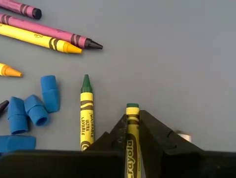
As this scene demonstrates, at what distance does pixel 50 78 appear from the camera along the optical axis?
10.3 centimetres

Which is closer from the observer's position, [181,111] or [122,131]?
[122,131]

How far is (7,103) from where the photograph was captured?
0.104 meters

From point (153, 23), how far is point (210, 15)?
46 millimetres

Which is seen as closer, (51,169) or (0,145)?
(51,169)

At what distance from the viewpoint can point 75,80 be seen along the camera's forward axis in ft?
0.369

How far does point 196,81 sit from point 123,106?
0.179 feet

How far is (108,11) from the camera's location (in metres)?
0.129

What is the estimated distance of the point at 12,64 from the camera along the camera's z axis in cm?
11.5

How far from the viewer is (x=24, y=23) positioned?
0.118m

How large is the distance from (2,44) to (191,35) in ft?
0.481

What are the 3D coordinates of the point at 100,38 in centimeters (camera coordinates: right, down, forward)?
(-1.3, -3.8, 12.2)

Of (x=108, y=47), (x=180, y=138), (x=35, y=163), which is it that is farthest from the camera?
(x=108, y=47)

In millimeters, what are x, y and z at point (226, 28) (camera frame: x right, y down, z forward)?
(83, -46, 125)

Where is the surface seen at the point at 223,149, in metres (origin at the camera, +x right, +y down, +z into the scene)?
(0.066, 0.038, 0.101)

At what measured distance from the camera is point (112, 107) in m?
0.108

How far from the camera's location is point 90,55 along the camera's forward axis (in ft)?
0.386

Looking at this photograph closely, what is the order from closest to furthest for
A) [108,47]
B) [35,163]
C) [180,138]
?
[35,163] → [180,138] → [108,47]

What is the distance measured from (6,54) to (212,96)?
0.153 m

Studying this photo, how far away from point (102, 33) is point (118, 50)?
1.9 cm

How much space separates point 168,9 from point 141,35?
0.033 meters

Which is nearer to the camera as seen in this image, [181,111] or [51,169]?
[51,169]

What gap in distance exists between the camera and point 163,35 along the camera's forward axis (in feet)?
0.403
